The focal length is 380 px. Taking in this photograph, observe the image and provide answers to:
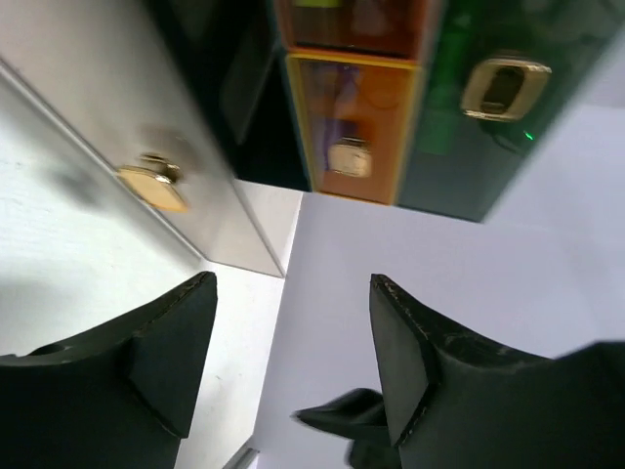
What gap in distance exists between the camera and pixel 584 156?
69.5 centimetres

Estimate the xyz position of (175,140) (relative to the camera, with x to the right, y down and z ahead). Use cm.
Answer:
(-9.5, -7.1, 27.8)

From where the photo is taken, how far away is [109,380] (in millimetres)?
70

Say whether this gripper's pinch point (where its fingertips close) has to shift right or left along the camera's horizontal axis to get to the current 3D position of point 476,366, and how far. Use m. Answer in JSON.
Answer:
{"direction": "right", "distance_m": 0.031}

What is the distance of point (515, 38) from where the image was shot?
16.6 centimetres

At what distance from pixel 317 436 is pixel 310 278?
11.23 inches

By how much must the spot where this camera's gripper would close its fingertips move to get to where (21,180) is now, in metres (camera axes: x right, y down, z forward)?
(-0.120, -0.042, 0.019)

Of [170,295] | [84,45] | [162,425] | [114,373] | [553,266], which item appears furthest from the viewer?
[553,266]

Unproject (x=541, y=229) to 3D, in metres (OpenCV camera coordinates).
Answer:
(0.428, -0.017, 0.688)

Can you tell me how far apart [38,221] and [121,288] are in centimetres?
8.0

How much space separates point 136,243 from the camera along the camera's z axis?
0.256 m

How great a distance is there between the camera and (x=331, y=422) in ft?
0.820

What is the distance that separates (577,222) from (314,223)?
1.558 ft

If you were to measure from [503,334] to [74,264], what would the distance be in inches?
26.89

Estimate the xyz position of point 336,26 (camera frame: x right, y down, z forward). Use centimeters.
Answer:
(1.6, -10.7, 19.3)

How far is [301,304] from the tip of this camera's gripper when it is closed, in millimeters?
591

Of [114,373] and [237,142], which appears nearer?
[114,373]

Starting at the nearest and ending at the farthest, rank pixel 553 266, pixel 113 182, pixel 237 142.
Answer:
pixel 113 182 → pixel 237 142 → pixel 553 266

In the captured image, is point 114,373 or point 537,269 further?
point 537,269

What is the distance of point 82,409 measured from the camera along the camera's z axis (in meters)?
0.062

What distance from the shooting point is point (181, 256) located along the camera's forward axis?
1.036 ft

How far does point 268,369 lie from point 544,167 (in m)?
0.638

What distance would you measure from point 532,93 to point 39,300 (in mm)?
264

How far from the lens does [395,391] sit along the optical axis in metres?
0.105

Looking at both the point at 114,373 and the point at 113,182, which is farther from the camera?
the point at 113,182

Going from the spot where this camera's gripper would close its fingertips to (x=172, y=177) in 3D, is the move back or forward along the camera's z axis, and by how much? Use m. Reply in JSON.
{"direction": "forward", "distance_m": 0.039}

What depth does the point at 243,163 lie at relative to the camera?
36.2 centimetres
